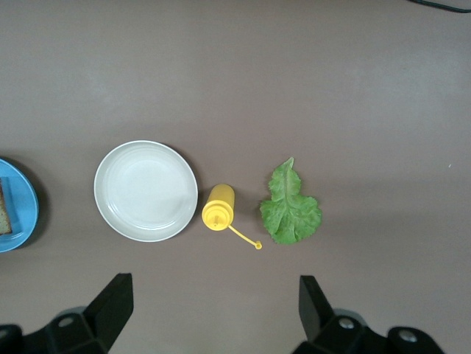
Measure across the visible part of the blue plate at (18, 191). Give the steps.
True size ≈ 14.8 cm
Opposite edges: (19, 171), (19, 245)
Apparent size = 245 - 171 = 74 px
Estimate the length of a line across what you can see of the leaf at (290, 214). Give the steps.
True size ≈ 13.8 cm
Opposite edges: (271, 179), (304, 238)
Apparent size = √((304 - 271)² + (238 - 179)²) = 68 px
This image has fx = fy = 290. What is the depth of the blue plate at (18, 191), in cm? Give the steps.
Distance = focal length × true size / apparent size = 290 × 14.8 / 74 = 58.0 cm
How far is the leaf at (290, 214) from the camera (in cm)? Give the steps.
Distance = focal length × true size / apparent size = 290 × 13.8 / 68 = 58.9 cm
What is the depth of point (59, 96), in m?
0.533
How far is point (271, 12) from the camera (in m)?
0.504
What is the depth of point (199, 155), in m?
0.552
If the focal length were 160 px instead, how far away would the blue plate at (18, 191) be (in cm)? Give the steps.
Distance = focal length × true size / apparent size = 160 × 14.8 / 74 = 32.0 cm
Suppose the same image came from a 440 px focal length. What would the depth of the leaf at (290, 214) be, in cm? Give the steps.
Distance = focal length × true size / apparent size = 440 × 13.8 / 68 = 89.3 cm
